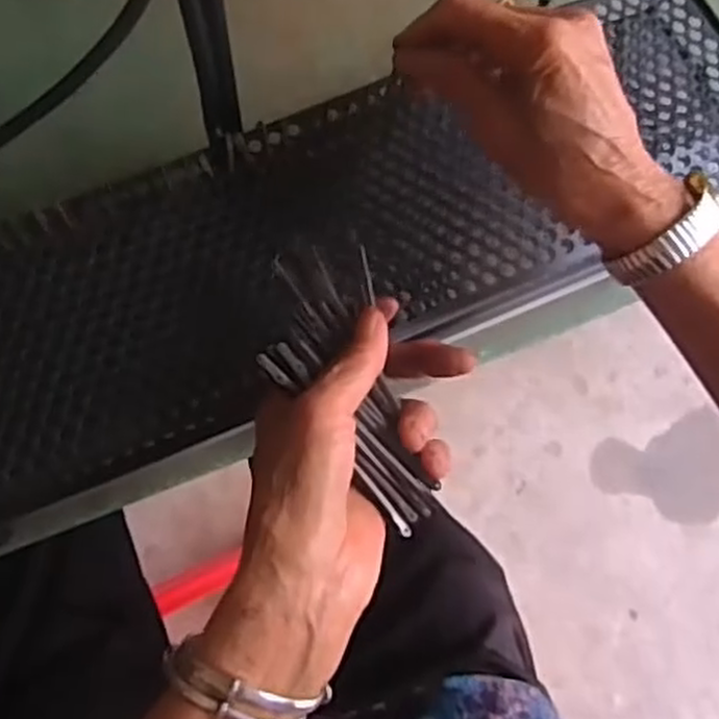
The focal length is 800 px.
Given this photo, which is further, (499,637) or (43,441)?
(499,637)

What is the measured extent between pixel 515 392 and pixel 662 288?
0.822 m

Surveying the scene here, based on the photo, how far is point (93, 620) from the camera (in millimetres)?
554

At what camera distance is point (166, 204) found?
421 mm

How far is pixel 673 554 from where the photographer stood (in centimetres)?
119.7

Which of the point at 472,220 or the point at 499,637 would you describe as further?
the point at 499,637

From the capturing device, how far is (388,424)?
1.213 feet

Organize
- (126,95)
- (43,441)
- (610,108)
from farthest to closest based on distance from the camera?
(126,95) > (43,441) > (610,108)

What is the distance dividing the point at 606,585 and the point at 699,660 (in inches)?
6.29

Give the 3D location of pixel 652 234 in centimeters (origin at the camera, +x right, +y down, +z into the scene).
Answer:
(12.5, -5.7, 36.0)

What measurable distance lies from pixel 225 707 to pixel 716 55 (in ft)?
1.455

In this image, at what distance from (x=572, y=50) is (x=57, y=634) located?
0.465 meters

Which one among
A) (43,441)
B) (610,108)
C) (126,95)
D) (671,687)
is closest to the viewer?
(610,108)

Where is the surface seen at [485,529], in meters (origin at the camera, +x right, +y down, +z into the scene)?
(0.162, 0.223, 1.161)

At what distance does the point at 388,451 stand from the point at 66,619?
29.9 centimetres

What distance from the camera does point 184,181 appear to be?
42.1cm

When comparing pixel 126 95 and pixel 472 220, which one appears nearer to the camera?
pixel 472 220

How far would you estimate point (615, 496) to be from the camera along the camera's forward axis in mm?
1196

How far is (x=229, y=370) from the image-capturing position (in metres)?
0.424

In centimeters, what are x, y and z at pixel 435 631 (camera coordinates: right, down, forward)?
(4.3, 16.7, 54.1)

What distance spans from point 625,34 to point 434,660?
1.303 feet

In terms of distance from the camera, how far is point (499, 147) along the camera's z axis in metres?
0.367

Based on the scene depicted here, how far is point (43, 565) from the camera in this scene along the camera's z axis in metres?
0.519
